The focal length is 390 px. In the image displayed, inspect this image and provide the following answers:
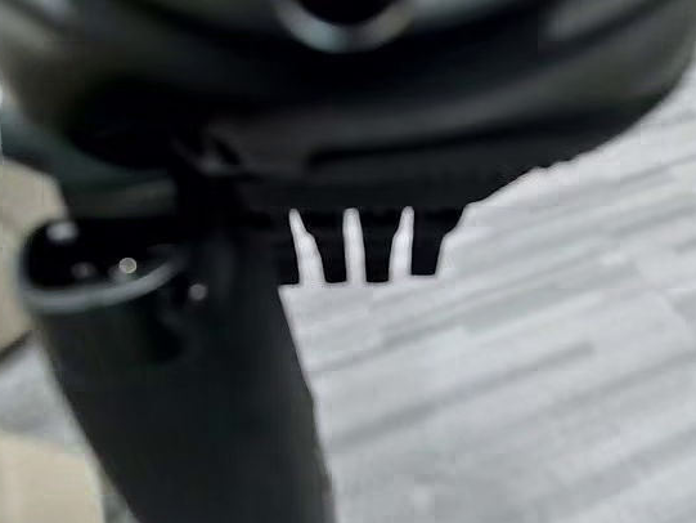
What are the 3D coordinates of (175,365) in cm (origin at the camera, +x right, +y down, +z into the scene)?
(-3.3, 2.0, 7.5)

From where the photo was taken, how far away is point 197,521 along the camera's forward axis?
0.304 feet

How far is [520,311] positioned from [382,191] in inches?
27.08

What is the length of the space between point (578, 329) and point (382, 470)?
0.41 m

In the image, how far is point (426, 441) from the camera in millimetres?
575

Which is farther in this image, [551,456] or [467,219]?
[467,219]

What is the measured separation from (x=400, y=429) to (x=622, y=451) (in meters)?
0.32

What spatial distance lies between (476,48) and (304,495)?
0.358 feet

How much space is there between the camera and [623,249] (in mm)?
726

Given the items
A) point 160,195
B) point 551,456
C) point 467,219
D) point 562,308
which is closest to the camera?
point 160,195

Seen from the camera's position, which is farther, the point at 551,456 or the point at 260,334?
the point at 551,456

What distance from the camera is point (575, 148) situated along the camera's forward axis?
60 millimetres

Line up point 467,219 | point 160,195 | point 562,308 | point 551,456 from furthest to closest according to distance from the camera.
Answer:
point 467,219 > point 562,308 > point 551,456 > point 160,195

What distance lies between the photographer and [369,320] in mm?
706

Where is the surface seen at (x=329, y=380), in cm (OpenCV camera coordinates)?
(-3.0, 20.1, 65.0)

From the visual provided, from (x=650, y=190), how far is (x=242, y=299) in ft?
3.23

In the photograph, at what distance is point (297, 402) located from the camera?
9.9 centimetres

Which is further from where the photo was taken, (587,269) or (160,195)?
(587,269)

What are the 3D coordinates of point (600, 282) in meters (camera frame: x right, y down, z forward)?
(0.467, 0.039, 0.691)

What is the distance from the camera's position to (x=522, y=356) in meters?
0.63

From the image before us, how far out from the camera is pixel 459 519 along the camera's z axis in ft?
1.68

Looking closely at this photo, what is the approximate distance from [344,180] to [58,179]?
0.157 ft

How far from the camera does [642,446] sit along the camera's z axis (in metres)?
0.53
